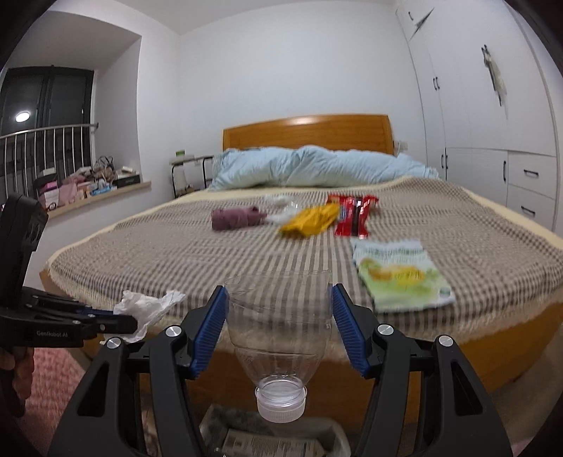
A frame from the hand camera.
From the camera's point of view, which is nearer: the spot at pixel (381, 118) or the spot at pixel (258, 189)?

The spot at pixel (258, 189).

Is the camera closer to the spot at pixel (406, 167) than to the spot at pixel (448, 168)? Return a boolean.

True

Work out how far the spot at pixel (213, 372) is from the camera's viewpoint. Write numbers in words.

Twenty-six centimetres.

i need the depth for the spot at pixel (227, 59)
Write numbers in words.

One hundred eighty-eight centimetres.

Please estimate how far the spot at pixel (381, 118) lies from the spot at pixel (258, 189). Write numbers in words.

One hundred fifty-one centimetres.

